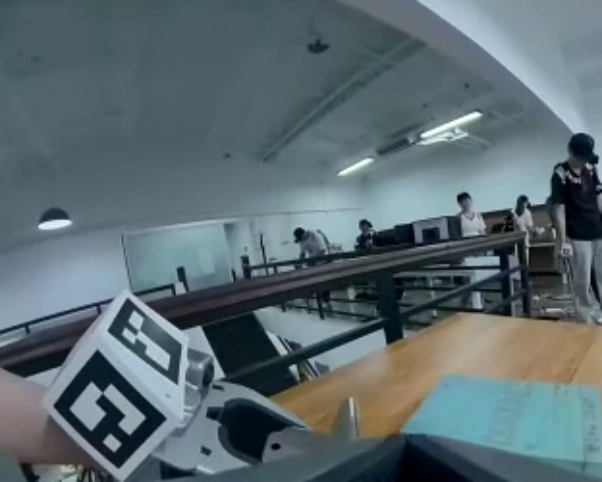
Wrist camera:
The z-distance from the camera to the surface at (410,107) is 4.33m.
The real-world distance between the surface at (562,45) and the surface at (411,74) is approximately 1.91m.
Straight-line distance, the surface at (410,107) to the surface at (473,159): 1.62m.
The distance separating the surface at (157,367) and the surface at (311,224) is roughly 5.61m.
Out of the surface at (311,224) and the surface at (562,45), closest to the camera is the surface at (562,45).
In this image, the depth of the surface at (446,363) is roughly 0.51m.
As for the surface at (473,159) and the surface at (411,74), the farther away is the surface at (473,159).
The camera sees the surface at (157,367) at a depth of 0.16m.
